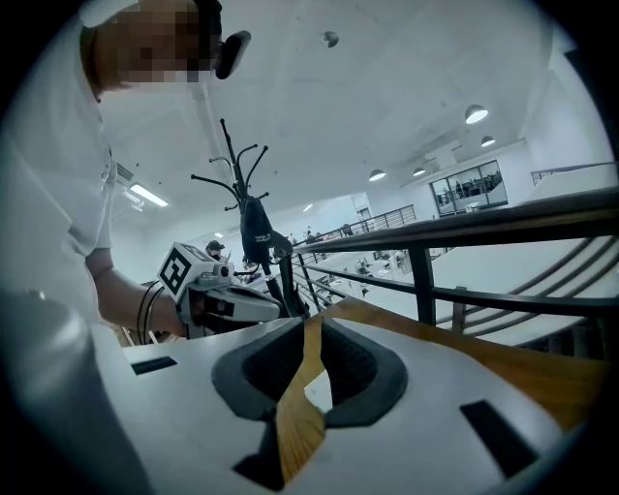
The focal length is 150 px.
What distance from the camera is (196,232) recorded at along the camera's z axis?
3.742 meters

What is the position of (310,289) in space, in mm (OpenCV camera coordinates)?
(12, 503, 1734)

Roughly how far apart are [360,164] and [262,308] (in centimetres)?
550.4

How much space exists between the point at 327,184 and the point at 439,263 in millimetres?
3877

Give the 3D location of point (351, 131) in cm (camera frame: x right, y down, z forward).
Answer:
(108.5, -304.5, 318.1)

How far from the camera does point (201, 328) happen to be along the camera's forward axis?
6.85 inches

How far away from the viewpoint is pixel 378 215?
548.8 cm

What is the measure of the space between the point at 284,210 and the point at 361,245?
4050mm

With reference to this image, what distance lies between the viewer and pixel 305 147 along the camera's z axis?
3508mm

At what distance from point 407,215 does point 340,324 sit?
7.107m

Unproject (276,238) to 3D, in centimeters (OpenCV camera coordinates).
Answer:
(-14.4, -3.8, 63.5)

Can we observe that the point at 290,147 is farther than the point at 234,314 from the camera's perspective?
Yes

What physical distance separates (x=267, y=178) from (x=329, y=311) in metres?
3.916

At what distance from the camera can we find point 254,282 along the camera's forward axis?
1.898 meters

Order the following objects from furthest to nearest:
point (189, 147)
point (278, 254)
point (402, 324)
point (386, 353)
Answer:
point (189, 147)
point (278, 254)
point (402, 324)
point (386, 353)

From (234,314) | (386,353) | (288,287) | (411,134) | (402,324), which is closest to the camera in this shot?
(386,353)

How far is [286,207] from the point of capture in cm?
432.8

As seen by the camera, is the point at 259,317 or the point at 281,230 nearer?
the point at 259,317

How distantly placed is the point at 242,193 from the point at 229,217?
4094 mm

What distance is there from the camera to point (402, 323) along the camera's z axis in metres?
0.394

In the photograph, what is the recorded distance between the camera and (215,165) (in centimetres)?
278.9

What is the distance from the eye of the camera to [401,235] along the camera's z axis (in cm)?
42.4

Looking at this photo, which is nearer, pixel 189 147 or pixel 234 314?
pixel 234 314
